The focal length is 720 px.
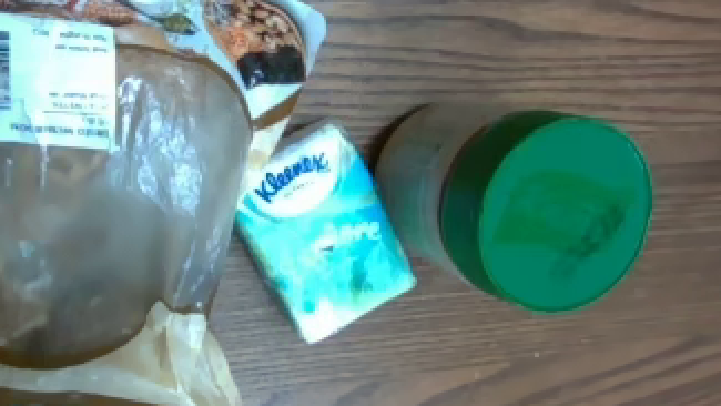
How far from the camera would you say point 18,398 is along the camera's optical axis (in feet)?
0.74

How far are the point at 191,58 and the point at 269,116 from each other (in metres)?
0.04

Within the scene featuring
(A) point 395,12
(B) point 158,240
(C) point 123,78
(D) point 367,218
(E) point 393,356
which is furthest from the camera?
(E) point 393,356

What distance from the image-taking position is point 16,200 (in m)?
0.23

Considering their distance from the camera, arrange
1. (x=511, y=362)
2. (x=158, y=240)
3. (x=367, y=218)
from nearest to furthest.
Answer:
(x=158, y=240) < (x=367, y=218) < (x=511, y=362)

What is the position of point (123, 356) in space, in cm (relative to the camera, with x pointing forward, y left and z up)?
(23.7, 8.2, -5.3)

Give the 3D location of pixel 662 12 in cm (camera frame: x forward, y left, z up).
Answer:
(35.4, -13.1, 8.4)

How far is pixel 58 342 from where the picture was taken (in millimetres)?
234

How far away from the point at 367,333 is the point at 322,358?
23 mm

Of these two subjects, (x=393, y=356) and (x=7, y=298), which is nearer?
(x=7, y=298)

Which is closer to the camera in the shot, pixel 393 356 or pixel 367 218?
pixel 367 218

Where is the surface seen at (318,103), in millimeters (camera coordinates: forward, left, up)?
(298, 18, 40)

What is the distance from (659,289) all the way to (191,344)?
9.66 inches

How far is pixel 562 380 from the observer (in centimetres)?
37.4

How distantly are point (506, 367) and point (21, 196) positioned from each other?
239mm

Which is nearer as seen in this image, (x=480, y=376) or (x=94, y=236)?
(x=94, y=236)

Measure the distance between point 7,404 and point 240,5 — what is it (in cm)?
15.7

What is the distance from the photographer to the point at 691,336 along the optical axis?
0.40m

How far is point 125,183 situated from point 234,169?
0.129ft

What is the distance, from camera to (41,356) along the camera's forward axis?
0.754ft

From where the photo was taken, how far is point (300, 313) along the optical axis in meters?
0.28

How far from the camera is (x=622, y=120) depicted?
1.172ft

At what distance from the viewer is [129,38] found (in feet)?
0.72
